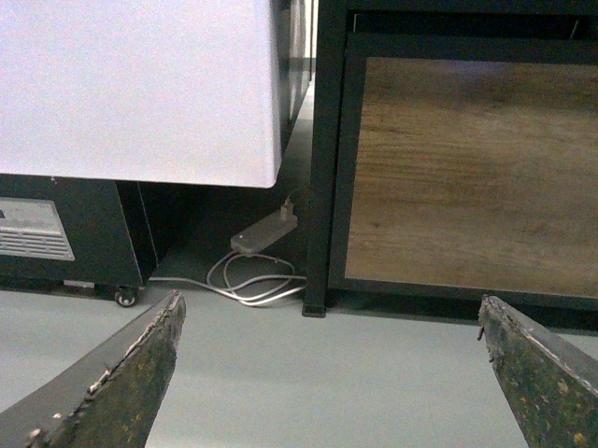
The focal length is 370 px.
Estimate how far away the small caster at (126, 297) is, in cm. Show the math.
True span ≈ 5.3 cm
Edges: (114, 297), (137, 297)
Span in the image = 137 - 114 = 23 px
Depth = focal length * true span / span in the image = 370 * 5.3 / 23 = 85.3 cm
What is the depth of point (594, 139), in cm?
56.3
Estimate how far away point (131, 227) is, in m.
0.77
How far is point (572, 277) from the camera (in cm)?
69.2
